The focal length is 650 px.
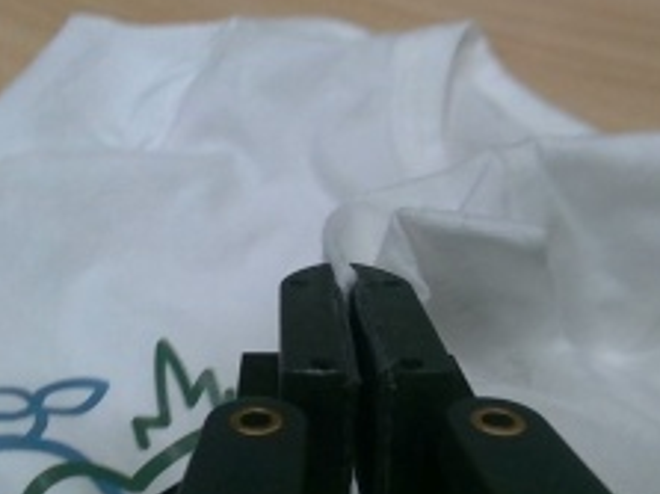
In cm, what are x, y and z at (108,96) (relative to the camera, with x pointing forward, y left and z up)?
(21.7, 7.6, 5.1)

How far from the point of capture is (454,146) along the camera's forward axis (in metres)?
0.193

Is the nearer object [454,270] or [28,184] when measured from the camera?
[454,270]

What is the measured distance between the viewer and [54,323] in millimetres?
161

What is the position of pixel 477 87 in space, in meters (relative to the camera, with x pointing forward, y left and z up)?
(0.210, -0.046, 0.050)

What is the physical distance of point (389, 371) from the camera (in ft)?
0.255

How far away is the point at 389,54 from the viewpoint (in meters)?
0.206

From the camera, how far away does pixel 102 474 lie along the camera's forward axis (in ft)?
0.444

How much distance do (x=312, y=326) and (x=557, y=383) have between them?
2.78 inches

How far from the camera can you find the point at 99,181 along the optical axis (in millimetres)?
191

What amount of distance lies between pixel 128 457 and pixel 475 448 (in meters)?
0.097

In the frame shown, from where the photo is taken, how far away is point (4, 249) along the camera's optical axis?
173 mm

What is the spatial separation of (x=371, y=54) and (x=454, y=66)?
26 millimetres

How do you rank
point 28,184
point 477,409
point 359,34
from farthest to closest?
1. point 359,34
2. point 28,184
3. point 477,409

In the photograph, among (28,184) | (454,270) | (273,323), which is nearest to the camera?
(454,270)

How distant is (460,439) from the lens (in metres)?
0.069

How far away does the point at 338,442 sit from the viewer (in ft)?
0.256

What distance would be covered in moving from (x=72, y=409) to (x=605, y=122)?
0.173 metres

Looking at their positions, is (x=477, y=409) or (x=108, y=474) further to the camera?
(x=108, y=474)

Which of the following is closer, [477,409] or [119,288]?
[477,409]

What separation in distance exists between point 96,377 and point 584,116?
16.2 centimetres

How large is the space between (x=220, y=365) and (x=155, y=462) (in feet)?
0.090

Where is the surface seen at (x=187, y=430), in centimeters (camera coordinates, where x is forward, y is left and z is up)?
(14.3, 3.2, -4.2)
